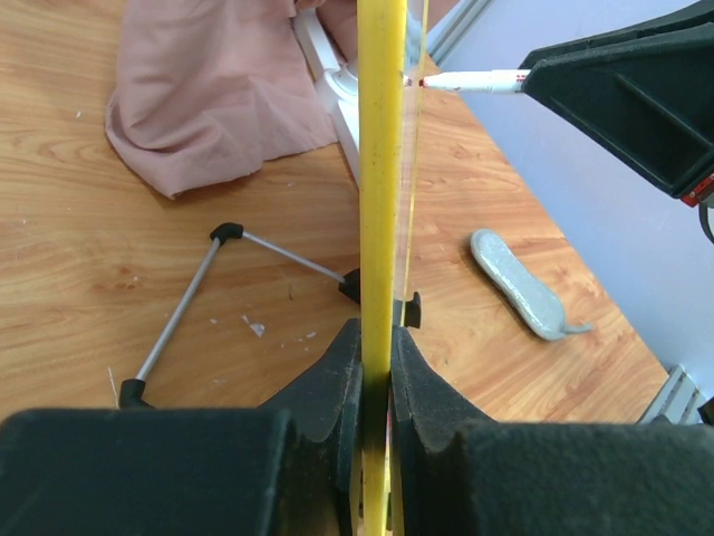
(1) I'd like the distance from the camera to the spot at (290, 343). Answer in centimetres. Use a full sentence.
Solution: From where the picture was taken, the spot at (290, 343) is about 32.5 cm away.
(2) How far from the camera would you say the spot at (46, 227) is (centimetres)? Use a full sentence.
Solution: The distance between the lens and the spot at (46, 227) is 27.6 cm.
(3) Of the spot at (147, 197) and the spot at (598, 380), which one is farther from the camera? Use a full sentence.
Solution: Seen from the camera, of the spot at (598, 380) and the spot at (147, 197) the further one is the spot at (598, 380).
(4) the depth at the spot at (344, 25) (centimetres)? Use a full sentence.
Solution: Relative to the camera, the spot at (344, 25) sits at a depth of 62.5 cm.
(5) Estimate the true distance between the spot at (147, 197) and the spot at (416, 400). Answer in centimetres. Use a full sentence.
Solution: Between the spot at (147, 197) and the spot at (416, 400), the distance is 29.6 cm.
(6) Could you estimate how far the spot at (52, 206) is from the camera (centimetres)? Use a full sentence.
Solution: Relative to the camera, the spot at (52, 206) sits at a depth of 28.6 cm.
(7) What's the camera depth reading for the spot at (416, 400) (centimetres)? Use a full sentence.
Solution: The photo places the spot at (416, 400) at a depth of 8.4 cm.
